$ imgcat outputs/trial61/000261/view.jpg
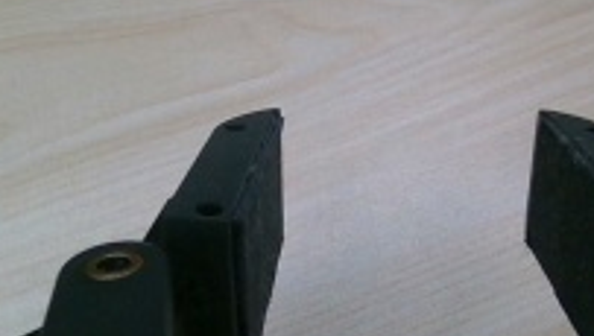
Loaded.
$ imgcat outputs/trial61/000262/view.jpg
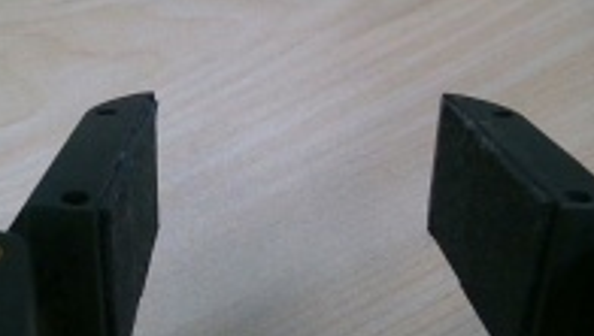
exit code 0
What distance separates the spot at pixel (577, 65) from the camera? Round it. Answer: Its depth is about 18 centimeters.
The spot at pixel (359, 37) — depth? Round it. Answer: It's 17 centimeters away.
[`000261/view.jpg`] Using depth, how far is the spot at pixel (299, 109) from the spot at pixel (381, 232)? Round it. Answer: Roughly 4 centimeters.
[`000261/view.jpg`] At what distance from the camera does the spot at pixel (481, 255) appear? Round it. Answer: 15 centimeters from the camera.
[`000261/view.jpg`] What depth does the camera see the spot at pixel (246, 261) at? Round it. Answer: 8 centimeters, roughly.
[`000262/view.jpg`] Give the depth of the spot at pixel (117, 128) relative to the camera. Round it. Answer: Looks like 9 centimeters.
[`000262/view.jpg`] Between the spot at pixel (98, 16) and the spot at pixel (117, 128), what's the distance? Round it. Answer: 9 centimeters
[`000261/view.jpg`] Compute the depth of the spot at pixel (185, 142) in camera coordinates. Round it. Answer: It's roughly 17 centimeters from the lens.
